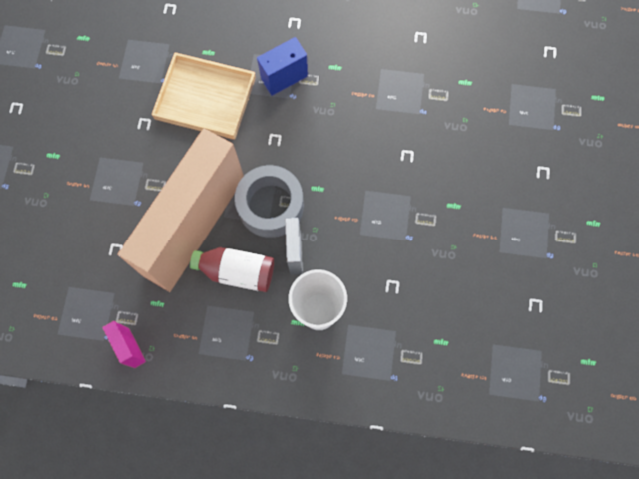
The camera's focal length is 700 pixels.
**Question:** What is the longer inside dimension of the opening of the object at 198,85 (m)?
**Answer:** 0.146 m

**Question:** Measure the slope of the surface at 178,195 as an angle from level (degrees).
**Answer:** 0 degrees

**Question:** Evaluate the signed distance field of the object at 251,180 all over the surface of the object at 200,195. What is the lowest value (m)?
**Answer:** 0.011 m

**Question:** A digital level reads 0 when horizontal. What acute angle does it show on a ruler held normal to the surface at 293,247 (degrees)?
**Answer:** 90 degrees

